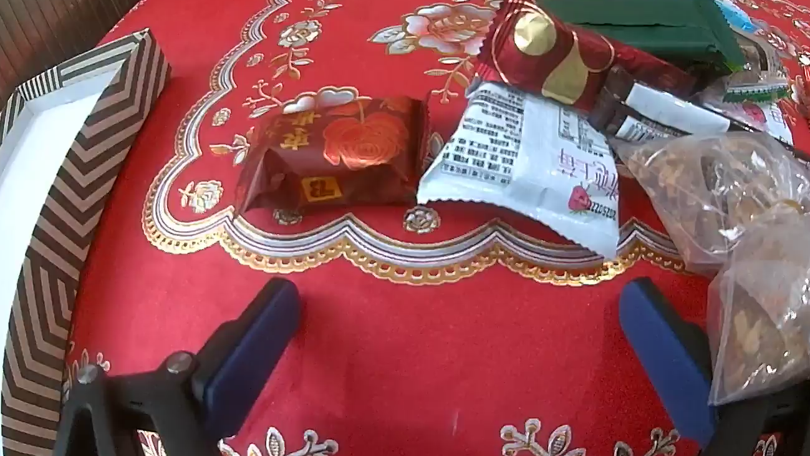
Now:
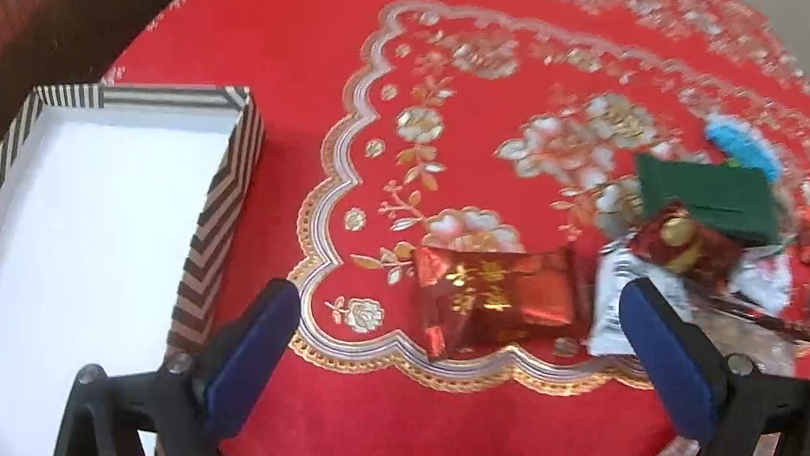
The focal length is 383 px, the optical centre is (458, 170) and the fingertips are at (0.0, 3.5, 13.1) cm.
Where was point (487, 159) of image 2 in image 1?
[360, 46]
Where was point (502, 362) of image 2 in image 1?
[332, 237]
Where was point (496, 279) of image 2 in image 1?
[305, 122]
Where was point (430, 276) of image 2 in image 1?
[255, 139]
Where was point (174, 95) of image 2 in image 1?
[105, 53]
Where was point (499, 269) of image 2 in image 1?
[312, 114]
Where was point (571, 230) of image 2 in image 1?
[445, 93]
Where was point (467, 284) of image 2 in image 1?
[272, 131]
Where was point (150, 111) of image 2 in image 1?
[92, 76]
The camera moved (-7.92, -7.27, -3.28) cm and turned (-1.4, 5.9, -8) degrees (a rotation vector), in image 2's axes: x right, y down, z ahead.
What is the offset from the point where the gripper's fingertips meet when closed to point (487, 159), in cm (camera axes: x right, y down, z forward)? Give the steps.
In image 1: (360, 46)
Lens distortion: small
Corrected for the turn = (360, 46) rotated by (1.4, -5.9, 8) degrees = (336, 16)
Parallax in x = 336 - 487 = -151 px
Pixels from centre = 336 - 458 = -122 px
Depth = (focal length * move right - pixels from centre * move ahead) / parallax = (383 * (-7.92) - (-122) * (-3.28)) / (-151) = (-3033.36 - 400.16) / (-151) = -3433.52 / (-151) = 22.7 cm
Right of the camera = (x - centre x) * depth / focal length = (487 - 458) * 22.7 / 383 = 1.7 cm
Down from the camera = (y - centre y) * depth / focal length = (159 - 170) * 22.7 / 383 = -0.7 cm
From the fingertips = (right, down, depth) - fingertips = (1.7, -0.7, 22.7) - (0.0, 3.5, 13.1) = (1.7, -4.2, 9.6) cm
Would closing now pinch that exact spot? no
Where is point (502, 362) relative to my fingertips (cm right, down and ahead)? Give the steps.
In image 1: (332, 237)
Lens distortion: large, but it has little effect on this depth
Corrected for the turn = (332, 237) rotated by (1.4, -5.9, 8) degrees = (279, 208)
Parallax in x = 279 - 502 = -223 px
Pixels from centre = 279 - 458 = -179 px
Depth = (focal length * move right - pixels from centre * move ahead) / parallax = (383 * (-7.92) - (-179) * (-3.28)) / (-223) = (-3033.36 - 587.12) / (-223) = -3620.48 / (-223) = 16.2 cm
Right of the camera: about 2.1 cm
Down from the camera: about 9.0 cm
From the fingertips = (right, down, depth) - fingertips = (2.1, 9.0, 16.2) - (0.0, 3.5, 13.1) = (2.1, 5.5, 3.1) cm
Would closing now pinch that exact spot? no
